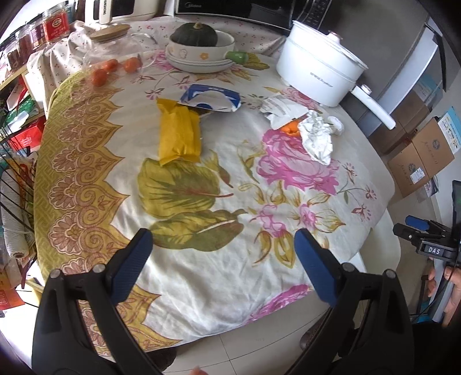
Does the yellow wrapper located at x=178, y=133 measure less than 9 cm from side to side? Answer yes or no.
Yes.
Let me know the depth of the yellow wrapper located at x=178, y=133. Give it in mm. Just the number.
227
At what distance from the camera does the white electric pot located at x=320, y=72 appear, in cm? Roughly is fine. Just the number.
31
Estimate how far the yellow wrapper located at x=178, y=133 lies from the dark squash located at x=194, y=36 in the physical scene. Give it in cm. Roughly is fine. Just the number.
24
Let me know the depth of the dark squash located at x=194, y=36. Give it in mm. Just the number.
268
